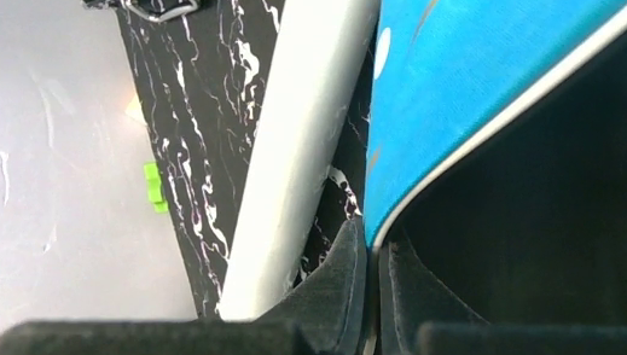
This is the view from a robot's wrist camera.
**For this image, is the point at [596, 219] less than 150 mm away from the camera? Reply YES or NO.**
NO

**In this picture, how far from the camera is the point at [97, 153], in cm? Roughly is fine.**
71 cm

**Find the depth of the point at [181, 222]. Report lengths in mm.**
680 mm

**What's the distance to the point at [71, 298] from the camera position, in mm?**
685 mm

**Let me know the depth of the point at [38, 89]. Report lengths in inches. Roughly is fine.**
26 in

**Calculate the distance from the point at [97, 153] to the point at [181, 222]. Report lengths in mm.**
143 mm

